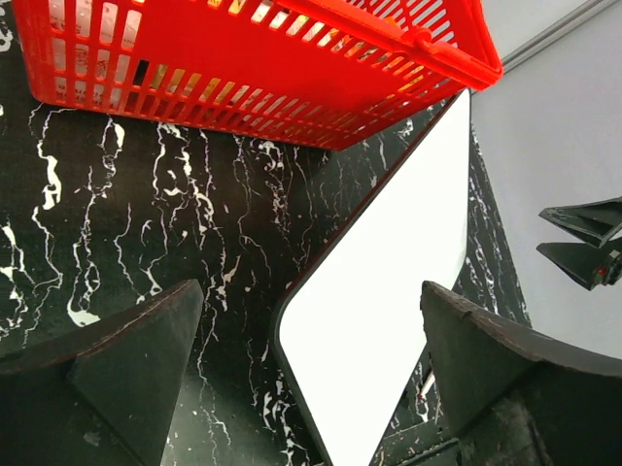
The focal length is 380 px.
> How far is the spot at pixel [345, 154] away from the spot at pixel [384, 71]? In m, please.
0.220 m
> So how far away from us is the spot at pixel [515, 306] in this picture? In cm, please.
75.0 cm
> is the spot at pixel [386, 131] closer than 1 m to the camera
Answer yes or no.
yes
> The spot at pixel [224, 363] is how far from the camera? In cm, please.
38.1 cm
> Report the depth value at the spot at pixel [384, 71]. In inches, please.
14.5 in
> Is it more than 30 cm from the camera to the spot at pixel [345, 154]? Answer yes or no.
yes
